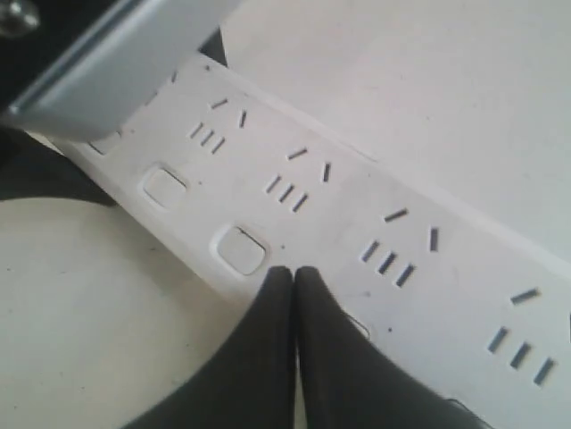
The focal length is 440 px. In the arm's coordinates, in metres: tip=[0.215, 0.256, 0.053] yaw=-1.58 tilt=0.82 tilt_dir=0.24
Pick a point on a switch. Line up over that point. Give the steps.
Switch: pixel (241, 248)
Going straight down, the gripper lands at: (311, 332)
Offset right in the picture ≈ -0.015 m
Offset up in the picture ≈ 0.022 m
Picture right, in the arm's axes = (cos(yaw), sin(yaw)) = (cos(-1.58), sin(-1.58)) = (-0.009, -1.000)
Picture up, in the arm's axes = (-sin(yaw), cos(yaw)) = (1.000, -0.009)
Move = offset right * picture right + offset up * picture up = -0.015 * (-0.009, -1.000) + 0.022 * (1.000, -0.009) = (0.022, 0.015) m
Target = tip + move = (0.215, 0.256) + (0.022, 0.015) = (0.237, 0.271) m
Distance to move = sqrt(0.022^2 + 0.015^2) = 0.027 m
Already lined up (within 0.02 m)? 0.027 >= 0.02, so no
